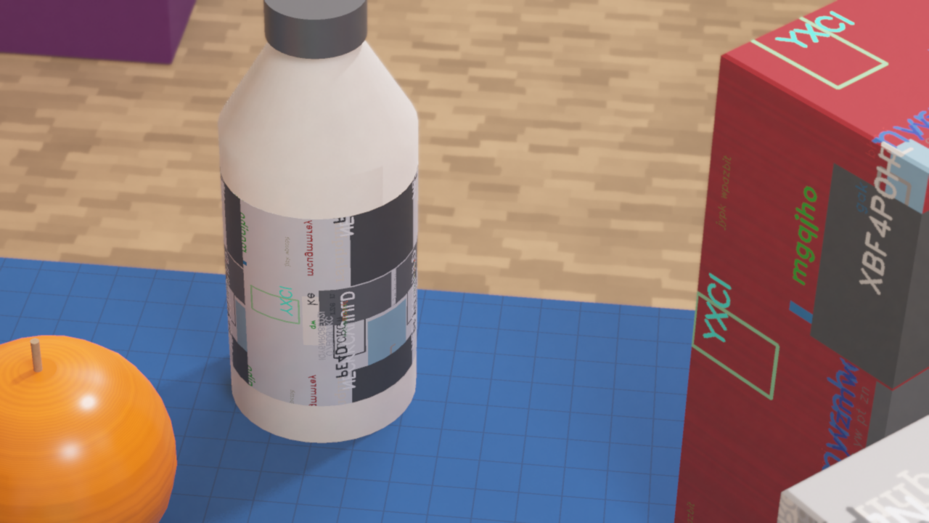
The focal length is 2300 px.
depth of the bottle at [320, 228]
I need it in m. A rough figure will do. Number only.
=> 0.67
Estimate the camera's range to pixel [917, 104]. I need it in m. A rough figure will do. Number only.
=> 0.56
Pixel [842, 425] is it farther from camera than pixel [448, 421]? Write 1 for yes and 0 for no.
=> 0
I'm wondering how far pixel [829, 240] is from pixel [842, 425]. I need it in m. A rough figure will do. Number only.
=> 0.05
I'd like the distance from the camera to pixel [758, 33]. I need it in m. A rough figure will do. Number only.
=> 2.21
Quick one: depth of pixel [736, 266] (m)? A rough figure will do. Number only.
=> 0.61
